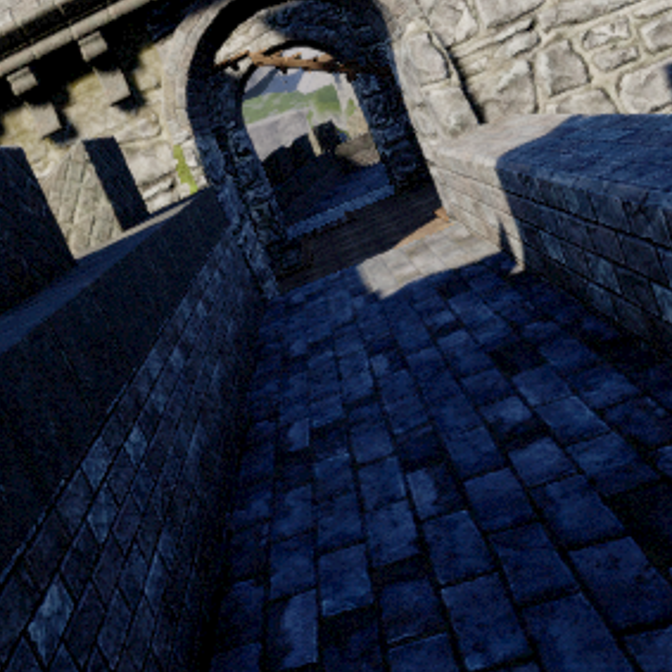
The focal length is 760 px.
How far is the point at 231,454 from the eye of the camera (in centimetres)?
536

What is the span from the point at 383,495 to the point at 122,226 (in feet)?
13.5

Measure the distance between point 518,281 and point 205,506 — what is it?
3.76m

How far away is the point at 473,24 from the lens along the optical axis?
928 centimetres

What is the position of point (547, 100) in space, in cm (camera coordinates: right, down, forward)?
(244, -283, 959)

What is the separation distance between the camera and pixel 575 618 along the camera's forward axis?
9.78 feet

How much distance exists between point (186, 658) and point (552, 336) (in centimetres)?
334

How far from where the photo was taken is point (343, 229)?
16.0m

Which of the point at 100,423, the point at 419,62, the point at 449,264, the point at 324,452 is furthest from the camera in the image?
the point at 419,62

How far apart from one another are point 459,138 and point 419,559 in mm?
6523

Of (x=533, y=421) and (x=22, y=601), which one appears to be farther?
(x=533, y=421)

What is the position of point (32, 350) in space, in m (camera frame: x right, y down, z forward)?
(-1.20, 0.06, 2.85)

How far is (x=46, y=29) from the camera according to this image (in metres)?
8.58

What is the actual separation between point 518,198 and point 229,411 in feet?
9.22

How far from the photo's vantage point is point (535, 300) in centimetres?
629

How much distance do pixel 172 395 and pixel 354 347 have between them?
2.64 m

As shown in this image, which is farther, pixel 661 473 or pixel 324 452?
pixel 324 452

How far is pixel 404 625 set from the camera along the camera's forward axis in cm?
326

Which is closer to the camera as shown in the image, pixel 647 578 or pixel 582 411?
pixel 647 578

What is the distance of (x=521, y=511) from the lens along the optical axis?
3.72 metres

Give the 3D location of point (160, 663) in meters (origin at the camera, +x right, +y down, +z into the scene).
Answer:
(-0.71, 1.30, 3.01)

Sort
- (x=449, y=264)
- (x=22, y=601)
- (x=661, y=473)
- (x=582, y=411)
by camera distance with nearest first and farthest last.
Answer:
(x=22, y=601), (x=661, y=473), (x=582, y=411), (x=449, y=264)

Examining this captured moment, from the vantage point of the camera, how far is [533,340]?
218 inches
